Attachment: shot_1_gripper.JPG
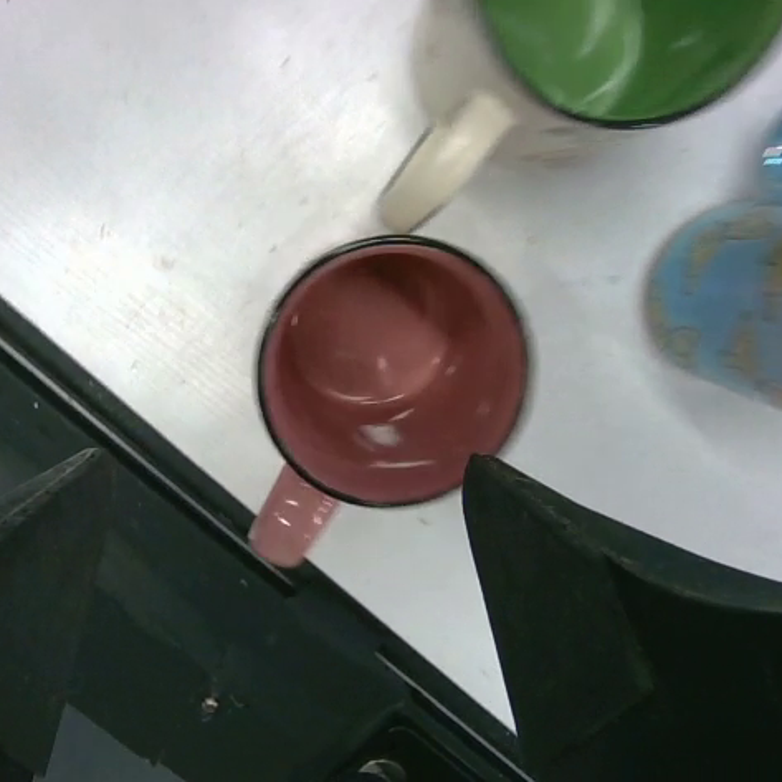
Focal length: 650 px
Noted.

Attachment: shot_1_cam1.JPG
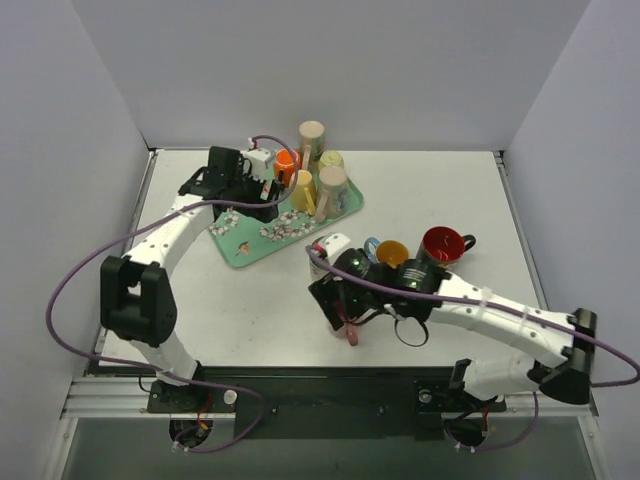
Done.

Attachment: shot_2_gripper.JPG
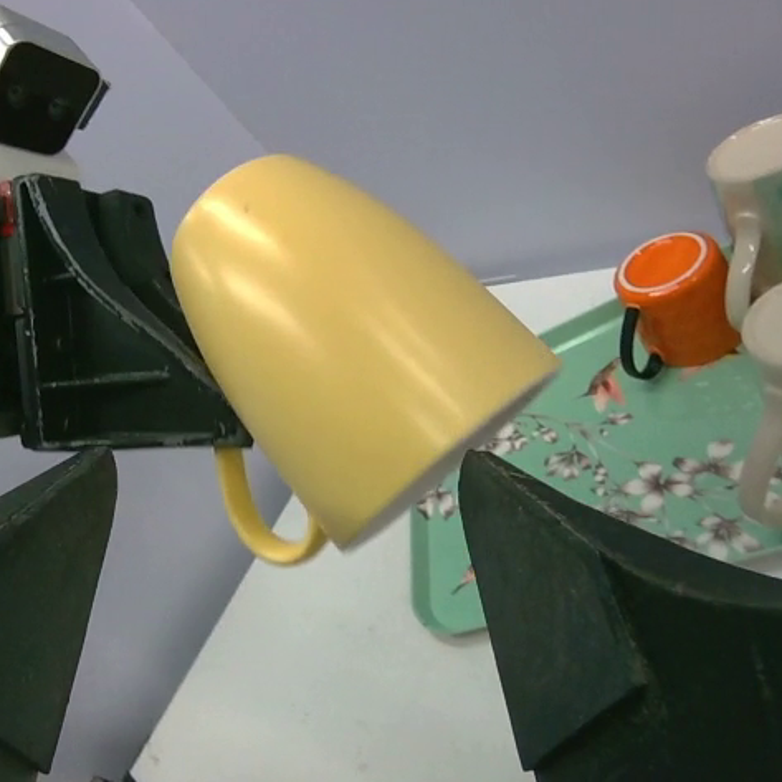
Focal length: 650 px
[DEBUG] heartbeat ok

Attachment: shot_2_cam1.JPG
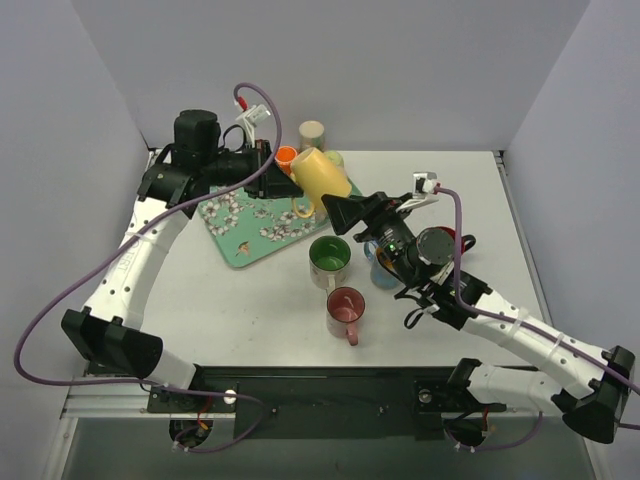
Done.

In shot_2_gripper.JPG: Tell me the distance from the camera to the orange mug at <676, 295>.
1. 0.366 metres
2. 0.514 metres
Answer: 2.
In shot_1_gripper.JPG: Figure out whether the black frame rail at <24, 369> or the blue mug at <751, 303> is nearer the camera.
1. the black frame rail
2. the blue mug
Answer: 2.
